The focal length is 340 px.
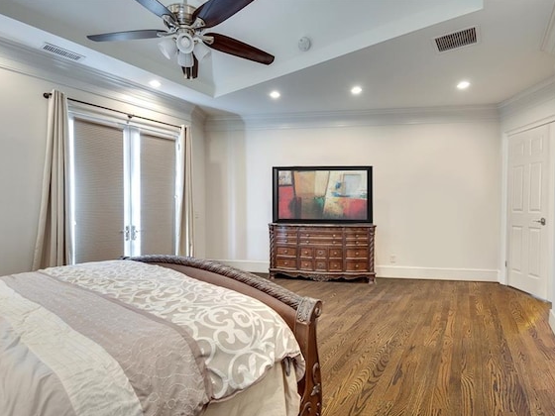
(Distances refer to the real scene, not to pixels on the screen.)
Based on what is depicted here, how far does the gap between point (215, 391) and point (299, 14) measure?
138 inches

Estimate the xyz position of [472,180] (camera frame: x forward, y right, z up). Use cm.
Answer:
(544, 306, 43)

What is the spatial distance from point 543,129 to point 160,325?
5.28m

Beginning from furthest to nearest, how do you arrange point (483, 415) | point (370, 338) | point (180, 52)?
point (370, 338) > point (180, 52) > point (483, 415)

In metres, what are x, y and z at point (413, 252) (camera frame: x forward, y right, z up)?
(5.65, 2.23, -0.72)

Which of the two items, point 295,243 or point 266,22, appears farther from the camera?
point 295,243

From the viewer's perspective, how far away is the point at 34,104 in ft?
11.2

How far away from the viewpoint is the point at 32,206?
3.35 meters

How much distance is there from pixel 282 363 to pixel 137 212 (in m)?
3.71

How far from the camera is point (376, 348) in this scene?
287 centimetres

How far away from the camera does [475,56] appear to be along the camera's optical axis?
12.0 ft

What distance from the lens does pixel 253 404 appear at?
50.2 inches

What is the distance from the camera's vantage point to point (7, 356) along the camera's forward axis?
3.12 ft

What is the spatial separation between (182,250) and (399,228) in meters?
3.52

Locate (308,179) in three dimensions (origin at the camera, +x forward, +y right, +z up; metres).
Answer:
(5.58, 0.51, 0.46)

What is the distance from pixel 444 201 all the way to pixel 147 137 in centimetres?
467

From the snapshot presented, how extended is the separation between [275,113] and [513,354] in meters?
4.62

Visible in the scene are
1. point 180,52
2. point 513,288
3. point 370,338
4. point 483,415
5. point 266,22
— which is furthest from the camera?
point 513,288

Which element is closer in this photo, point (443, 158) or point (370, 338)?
point (370, 338)

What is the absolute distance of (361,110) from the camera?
18.6ft

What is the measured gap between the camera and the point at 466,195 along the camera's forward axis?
5473 millimetres

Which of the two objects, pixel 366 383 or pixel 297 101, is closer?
pixel 366 383

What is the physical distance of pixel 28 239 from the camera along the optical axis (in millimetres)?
3325
